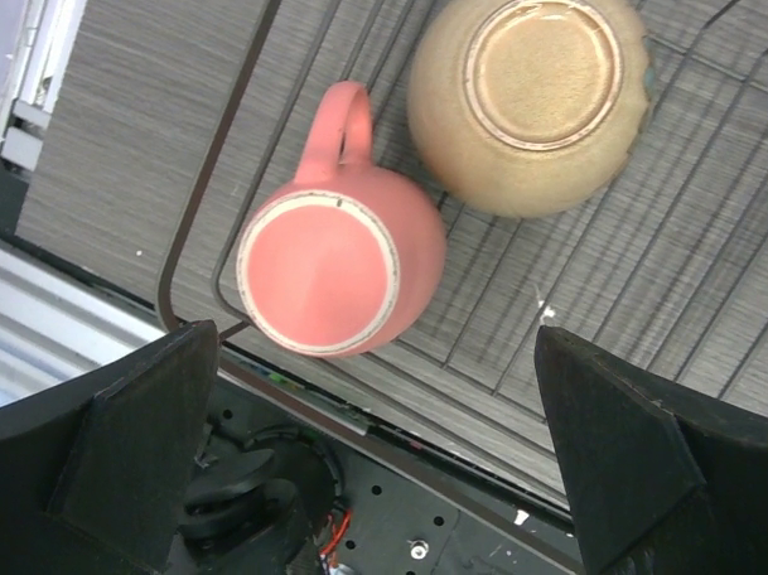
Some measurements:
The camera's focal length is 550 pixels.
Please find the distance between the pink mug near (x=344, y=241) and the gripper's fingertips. ~4 centimetres
